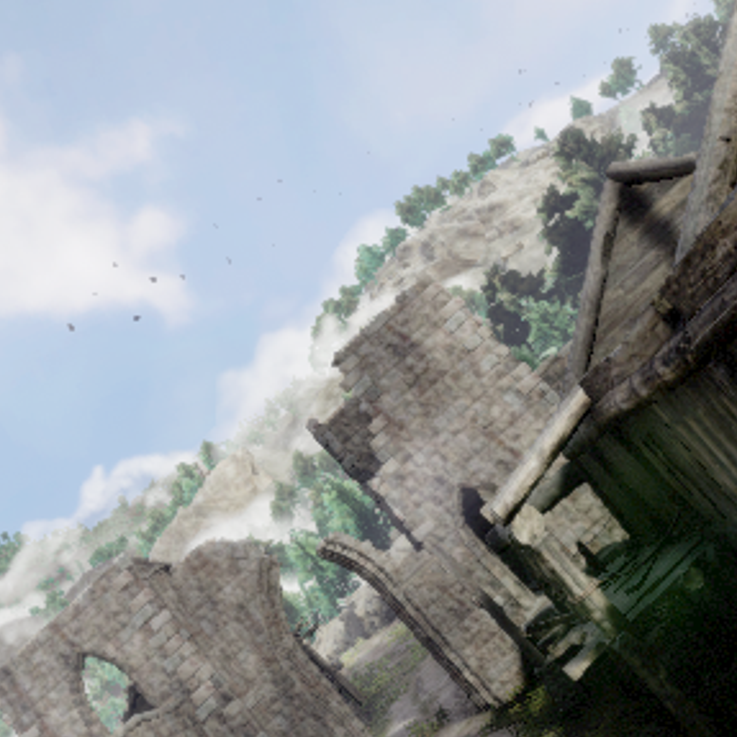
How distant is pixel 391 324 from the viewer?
87.0ft

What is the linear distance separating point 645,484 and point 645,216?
717cm

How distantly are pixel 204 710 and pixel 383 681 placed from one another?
1703cm

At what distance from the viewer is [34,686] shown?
23638mm

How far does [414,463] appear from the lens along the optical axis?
2516 centimetres

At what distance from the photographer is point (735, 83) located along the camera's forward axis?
30.4 ft

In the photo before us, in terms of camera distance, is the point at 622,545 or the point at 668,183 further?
the point at 622,545

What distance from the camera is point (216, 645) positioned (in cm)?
2395

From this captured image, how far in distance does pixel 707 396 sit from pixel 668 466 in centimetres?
289

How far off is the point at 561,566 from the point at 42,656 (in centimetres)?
1804

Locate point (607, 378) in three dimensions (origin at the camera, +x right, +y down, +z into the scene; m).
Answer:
(3.34, 0.21, 12.13)

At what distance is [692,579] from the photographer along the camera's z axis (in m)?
12.6

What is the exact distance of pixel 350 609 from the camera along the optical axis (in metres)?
77.6

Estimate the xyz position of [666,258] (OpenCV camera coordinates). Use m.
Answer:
(6.28, -2.26, 18.58)

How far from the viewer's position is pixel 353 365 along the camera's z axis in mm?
26136

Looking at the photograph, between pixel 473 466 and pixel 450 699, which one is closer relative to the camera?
pixel 473 466

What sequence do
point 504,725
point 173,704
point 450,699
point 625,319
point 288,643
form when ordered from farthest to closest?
1. point 450,699
2. point 288,643
3. point 173,704
4. point 504,725
5. point 625,319

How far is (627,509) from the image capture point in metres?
16.9

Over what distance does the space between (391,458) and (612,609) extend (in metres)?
12.9

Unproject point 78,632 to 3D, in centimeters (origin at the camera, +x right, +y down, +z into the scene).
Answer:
(-898, 820, 2398)

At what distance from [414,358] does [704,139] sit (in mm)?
17087

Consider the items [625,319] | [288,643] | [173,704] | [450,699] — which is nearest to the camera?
[625,319]

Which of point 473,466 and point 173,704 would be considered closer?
point 173,704
